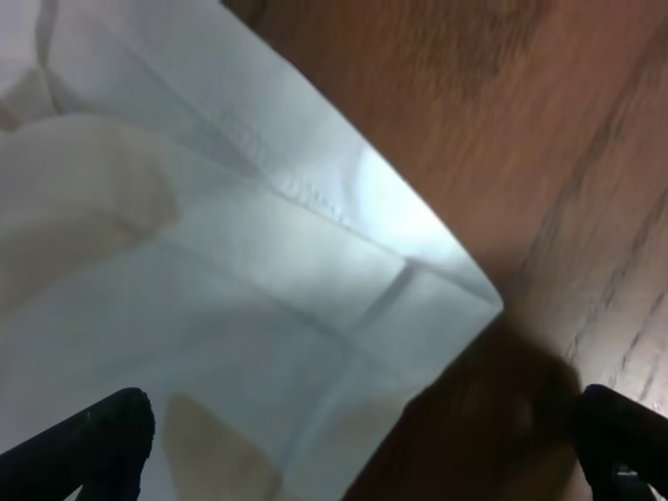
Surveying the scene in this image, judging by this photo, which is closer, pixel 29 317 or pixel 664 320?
pixel 664 320

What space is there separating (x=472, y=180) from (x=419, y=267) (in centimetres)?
2.2

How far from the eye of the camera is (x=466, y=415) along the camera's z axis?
0.095m

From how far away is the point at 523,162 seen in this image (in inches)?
3.69

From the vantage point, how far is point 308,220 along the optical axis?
0.100 meters

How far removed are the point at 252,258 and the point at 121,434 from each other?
0.139 feet

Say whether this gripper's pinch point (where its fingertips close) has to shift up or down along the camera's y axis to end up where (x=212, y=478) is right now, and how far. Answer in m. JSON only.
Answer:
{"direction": "down", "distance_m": 0.017}

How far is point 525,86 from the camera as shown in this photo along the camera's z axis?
0.094 metres

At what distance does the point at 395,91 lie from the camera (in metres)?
0.098

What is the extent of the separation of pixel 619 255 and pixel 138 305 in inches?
4.19

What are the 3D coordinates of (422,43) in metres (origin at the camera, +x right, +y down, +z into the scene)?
(0.019, -0.045, 0.097)

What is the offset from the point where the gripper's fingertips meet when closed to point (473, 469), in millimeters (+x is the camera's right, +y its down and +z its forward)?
(25, 13, 0)

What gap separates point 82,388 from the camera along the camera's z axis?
108 mm

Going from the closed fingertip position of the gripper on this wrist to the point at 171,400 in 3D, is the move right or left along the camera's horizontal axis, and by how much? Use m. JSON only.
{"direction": "left", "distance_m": 0.042}

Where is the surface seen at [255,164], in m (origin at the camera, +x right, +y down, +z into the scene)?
(-0.017, -0.019, 0.102)

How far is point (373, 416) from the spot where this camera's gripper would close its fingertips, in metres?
0.005

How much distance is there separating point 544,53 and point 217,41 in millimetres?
72

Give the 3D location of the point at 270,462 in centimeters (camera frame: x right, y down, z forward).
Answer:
(-1.4, 4.7, 10.1)

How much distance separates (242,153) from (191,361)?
0.158 feet

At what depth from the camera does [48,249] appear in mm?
109

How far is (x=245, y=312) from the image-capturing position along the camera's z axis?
0.336 ft

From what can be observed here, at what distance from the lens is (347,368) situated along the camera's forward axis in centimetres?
9.9
